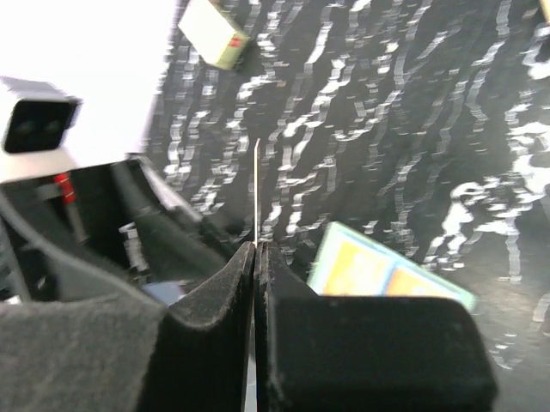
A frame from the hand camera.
<question>How far off is the spot at pixel (309, 72) from whoever took this picture? Answer in millimetres. Just the number.</question>
<answer>409</answer>
<question>Estimate the depth separation of the spot at pixel (274, 107) relative to the spot at pixel (524, 186). Answer in millimetres. Just the number.</question>
<answer>179</answer>
<question>Report the point-to-point distance between the spot at pixel (506, 144) and the spot at pixel (242, 293). Answer in millimetres. Just the number.</question>
<answer>286</answer>
<question>How far away does the spot at pixel (506, 144) sit from the point where this was shot? Answer in millimetres. Just the number.</question>
<answer>278</answer>
<question>Tell me how far into the scene the spot at pixel (46, 35) sits, measured from the camera. Answer in millimetres. Just the number.</question>
<answer>525</answer>
<question>I'm checking: the spot at pixel (457, 75) further than 120 mm from the camera? Yes or no?</question>
<answer>Yes.</answer>
<question>I'm wondering how far the spot at pixel (46, 35) is from the spot at pixel (309, 72). Answer in millimetres. Just the number.</question>
<answer>430</answer>
